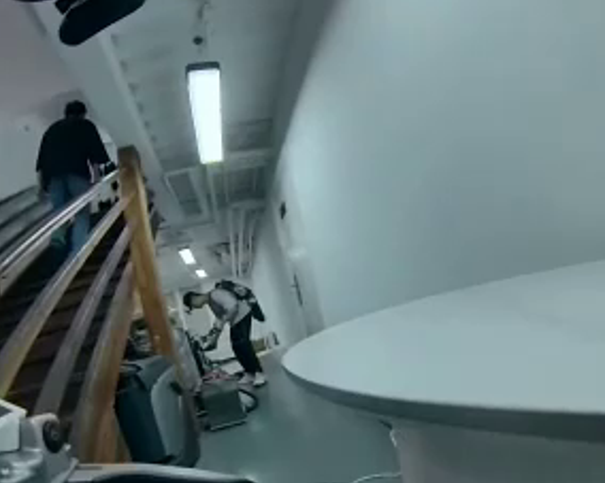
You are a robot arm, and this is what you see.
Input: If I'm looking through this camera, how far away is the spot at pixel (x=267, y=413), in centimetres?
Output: 230.4 centimetres
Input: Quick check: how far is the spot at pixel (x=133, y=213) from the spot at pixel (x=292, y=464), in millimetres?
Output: 2029 millimetres
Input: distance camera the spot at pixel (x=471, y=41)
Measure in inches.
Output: 30.4 inches
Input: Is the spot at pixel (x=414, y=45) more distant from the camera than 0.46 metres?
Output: yes
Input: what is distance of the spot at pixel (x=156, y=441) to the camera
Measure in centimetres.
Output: 138.9 centimetres
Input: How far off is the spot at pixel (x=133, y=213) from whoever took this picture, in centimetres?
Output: 232.1 centimetres
